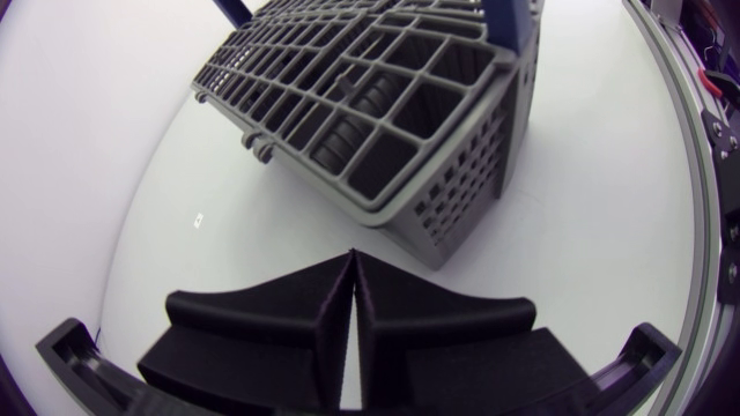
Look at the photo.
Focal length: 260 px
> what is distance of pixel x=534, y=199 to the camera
15 centimeters
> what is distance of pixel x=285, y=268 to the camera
21 centimeters
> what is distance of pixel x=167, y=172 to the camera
40 centimeters
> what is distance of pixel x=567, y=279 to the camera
12 centimeters
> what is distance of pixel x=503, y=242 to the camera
15 centimeters
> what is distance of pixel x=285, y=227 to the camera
22 centimeters
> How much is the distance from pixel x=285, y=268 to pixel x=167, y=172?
37 centimeters
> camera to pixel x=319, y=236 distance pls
21 centimeters
